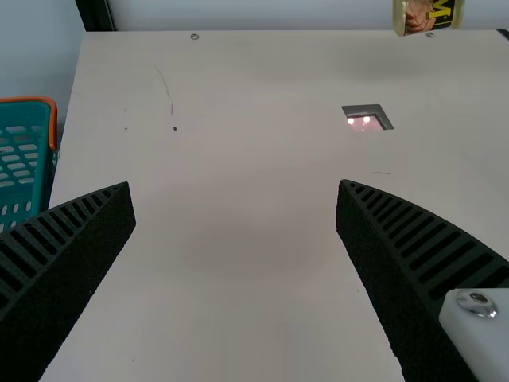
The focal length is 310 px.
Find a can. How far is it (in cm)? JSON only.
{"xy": [414, 16], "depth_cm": 38.4}
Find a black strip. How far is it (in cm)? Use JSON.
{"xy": [96, 13], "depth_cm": 46.2}
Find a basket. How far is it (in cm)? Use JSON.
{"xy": [29, 145], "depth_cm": 49.5}
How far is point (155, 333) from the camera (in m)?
0.256
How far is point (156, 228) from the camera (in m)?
0.308
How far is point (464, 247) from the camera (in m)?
0.080
